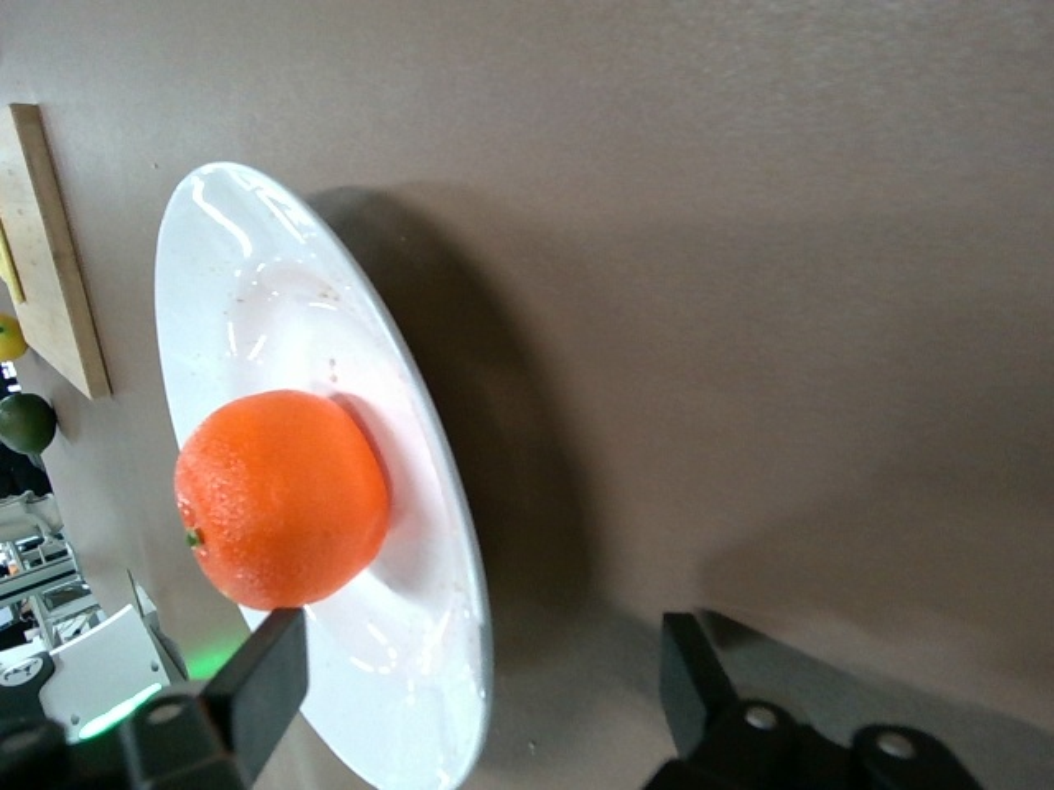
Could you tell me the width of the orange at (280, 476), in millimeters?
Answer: About 62 millimeters.
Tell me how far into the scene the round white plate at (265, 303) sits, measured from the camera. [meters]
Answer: Around 0.241 meters.
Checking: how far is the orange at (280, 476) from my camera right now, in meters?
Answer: The orange at (280, 476) sits about 0.192 meters away.
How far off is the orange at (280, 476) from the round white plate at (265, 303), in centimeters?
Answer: They're about 8.1 centimeters apart.
